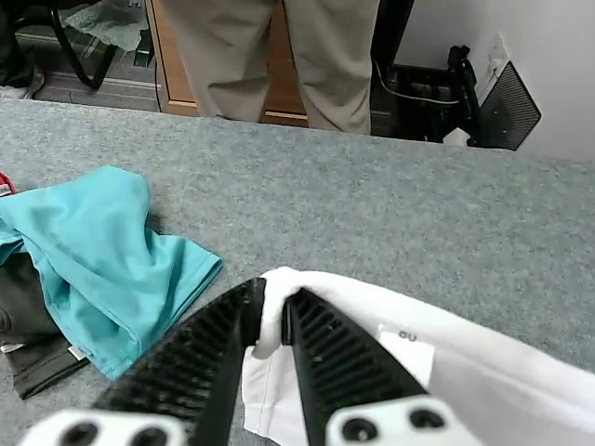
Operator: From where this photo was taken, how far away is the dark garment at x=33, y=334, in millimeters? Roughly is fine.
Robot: 395
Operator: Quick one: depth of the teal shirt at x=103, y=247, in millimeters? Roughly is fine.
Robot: 419
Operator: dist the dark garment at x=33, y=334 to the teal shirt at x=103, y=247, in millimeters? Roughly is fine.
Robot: 99
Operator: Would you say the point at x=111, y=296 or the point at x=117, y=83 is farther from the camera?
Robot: point at x=117, y=83
